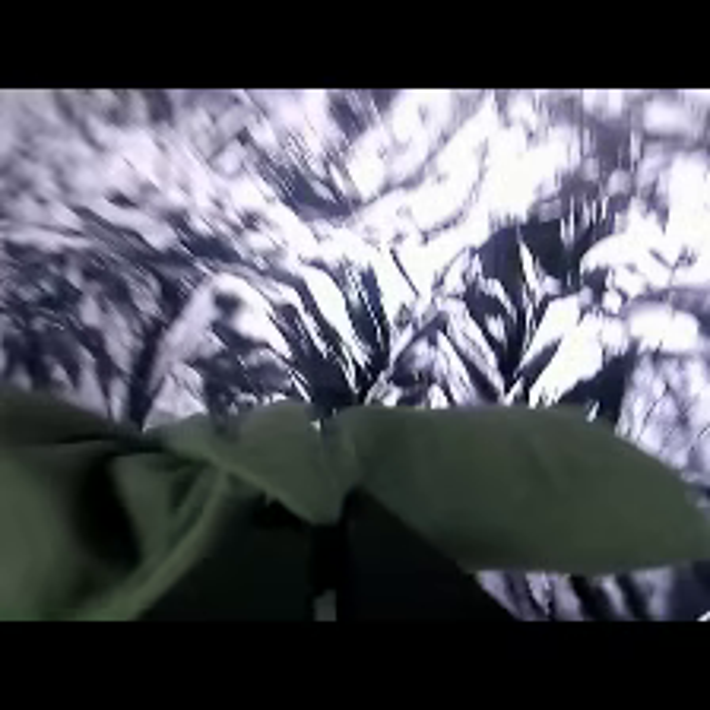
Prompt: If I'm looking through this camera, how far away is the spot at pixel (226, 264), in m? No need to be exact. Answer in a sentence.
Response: The estimated depth of the spot at pixel (226, 264) from the camera is 0.55 m.

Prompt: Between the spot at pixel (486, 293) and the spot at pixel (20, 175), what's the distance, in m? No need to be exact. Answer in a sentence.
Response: Measured in 3D, the distance from the spot at pixel (486, 293) to the spot at pixel (20, 175) is 0.40 m.

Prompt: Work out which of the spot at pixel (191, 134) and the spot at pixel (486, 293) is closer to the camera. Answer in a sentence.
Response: Between the spot at pixel (486, 293) and the spot at pixel (191, 134), the nearer to the camera turns out to be the spot at pixel (486, 293).

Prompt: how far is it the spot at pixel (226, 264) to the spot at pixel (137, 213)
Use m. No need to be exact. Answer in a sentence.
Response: From the spot at pixel (226, 264) to the spot at pixel (137, 213) it is 0.09 m.

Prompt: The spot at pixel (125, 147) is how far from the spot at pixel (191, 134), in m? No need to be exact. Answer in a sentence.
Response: Between the spot at pixel (191, 134) and the spot at pixel (125, 147), the distance is 0.06 m.

